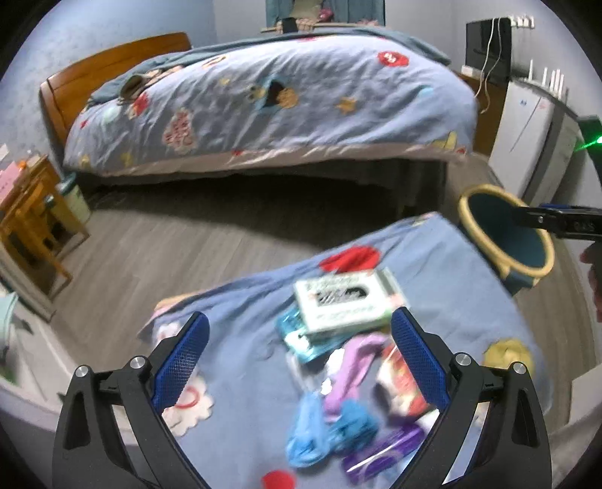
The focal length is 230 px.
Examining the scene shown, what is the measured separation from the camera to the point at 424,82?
336mm

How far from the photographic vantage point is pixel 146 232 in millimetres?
763

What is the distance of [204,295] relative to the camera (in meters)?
0.289

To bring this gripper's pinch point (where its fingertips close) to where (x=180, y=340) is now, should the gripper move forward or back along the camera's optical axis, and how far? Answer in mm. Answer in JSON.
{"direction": "back", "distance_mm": 51}

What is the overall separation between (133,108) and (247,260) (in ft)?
2.563

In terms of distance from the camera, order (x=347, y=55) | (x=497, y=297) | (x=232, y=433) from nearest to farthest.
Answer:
(x=232, y=433)
(x=497, y=297)
(x=347, y=55)

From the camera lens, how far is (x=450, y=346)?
23.1 cm

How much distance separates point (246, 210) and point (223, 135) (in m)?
0.284

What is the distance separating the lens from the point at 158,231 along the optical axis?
0.756 m

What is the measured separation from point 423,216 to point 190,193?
88.9 cm

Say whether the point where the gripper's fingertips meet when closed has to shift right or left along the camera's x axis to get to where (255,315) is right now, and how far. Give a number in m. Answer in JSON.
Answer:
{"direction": "left", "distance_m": 0.056}

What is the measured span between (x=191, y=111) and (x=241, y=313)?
632 millimetres

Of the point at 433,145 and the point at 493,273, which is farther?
the point at 433,145

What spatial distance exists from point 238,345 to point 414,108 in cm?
50.8

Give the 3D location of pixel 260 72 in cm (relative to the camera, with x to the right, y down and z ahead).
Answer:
(-10.6, -45.9, 46.8)

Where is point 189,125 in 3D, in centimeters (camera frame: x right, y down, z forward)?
(-34.6, -38.1, 58.3)

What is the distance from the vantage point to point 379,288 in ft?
0.890

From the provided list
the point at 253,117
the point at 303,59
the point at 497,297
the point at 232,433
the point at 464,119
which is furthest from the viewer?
the point at 253,117

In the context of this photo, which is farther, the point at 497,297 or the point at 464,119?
the point at 464,119

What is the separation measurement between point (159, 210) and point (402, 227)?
922 mm

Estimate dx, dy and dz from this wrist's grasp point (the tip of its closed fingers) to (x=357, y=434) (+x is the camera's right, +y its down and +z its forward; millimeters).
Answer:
(48, 122, 13)

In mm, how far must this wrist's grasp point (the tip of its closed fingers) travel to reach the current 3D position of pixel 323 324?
111

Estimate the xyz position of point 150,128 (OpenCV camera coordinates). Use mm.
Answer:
(-537, -430, 615)

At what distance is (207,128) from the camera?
0.575 metres

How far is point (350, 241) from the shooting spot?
66.7cm

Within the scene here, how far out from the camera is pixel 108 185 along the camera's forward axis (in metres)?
1.042

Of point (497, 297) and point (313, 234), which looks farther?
point (313, 234)
